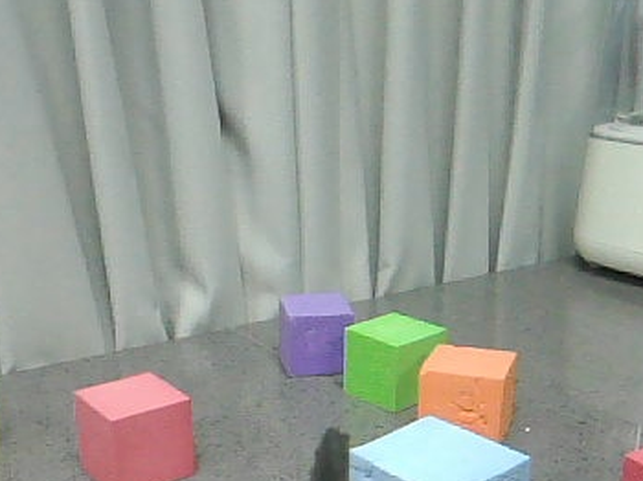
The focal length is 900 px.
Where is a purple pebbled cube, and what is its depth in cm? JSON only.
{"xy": [313, 320], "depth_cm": 78.6}
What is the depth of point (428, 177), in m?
1.02
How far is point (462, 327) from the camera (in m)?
0.94
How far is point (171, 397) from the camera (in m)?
0.61
